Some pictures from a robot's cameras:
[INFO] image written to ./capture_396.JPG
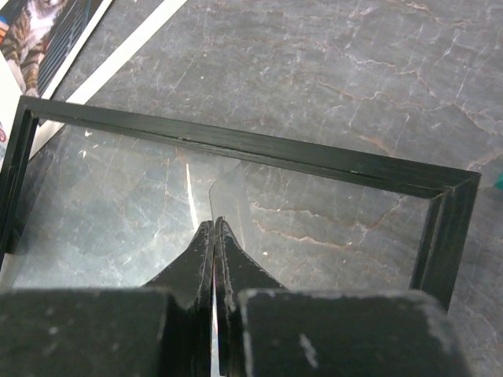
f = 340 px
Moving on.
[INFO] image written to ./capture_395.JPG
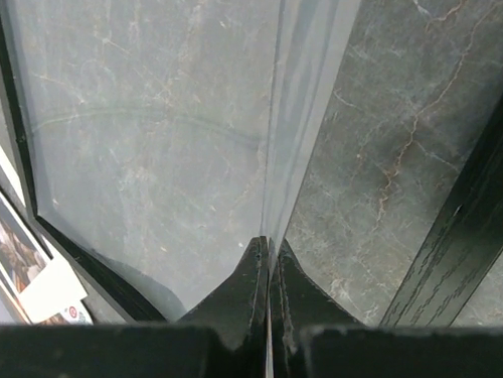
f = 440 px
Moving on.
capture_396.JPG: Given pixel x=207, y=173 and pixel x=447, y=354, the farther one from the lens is pixel x=207, y=173.
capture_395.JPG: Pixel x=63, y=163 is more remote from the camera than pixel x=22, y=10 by five centimetres.
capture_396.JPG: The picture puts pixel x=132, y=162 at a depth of thirty-six centimetres.
